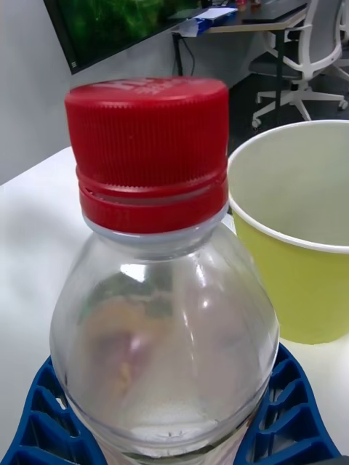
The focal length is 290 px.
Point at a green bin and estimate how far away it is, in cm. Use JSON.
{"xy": [305, 291], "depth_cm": 28.4}
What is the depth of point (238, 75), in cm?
284.0
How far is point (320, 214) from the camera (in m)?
0.415
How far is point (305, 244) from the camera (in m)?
0.227
